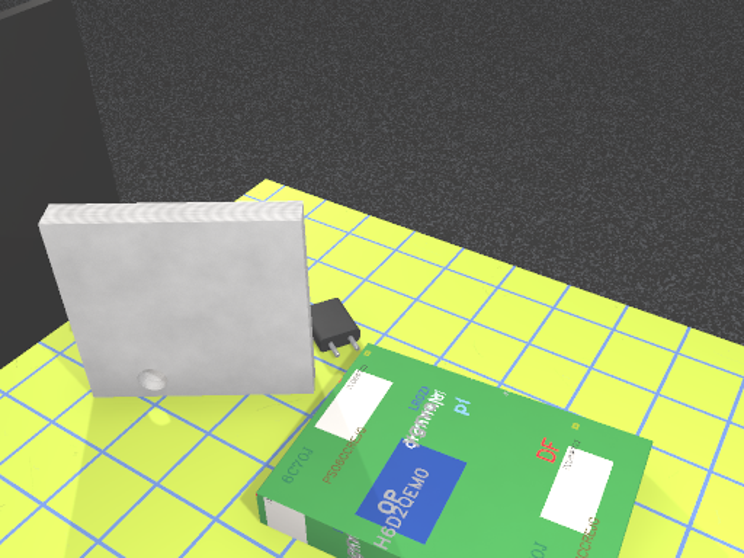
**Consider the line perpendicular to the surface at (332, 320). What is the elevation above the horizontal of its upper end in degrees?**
90

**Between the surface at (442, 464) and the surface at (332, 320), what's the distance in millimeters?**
197

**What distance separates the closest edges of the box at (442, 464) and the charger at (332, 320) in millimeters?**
22

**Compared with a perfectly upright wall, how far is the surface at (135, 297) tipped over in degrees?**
0

